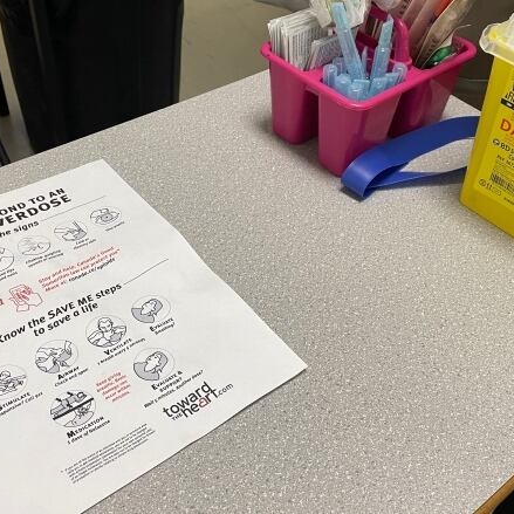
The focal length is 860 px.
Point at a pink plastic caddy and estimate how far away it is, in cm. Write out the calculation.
Pixel: (358, 117)
Edges: (274, 120), (473, 56)
Apparent size = √((473 − 274)² + (120 − 56)²) = 209 px
Actual size ≈ 18.5 cm
Depth = focal length × actual size ÷ apparent size = 860 × 18.5 ÷ 209 = 76.1 cm
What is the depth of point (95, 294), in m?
0.656
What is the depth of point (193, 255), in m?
0.691
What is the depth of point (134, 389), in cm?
60.2
